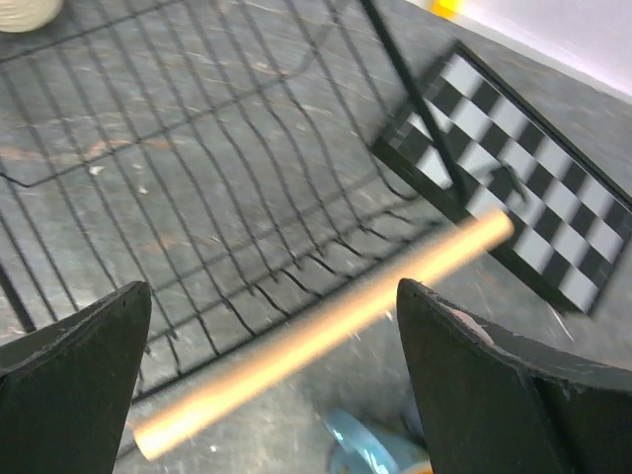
How far is the cream mug displaced sideways from the gripper fingers?
=> Best guess: 0.223 metres left.
How far should the end effector advance along its axis to be level with the cream mug?
=> That'd be 0.298 metres.
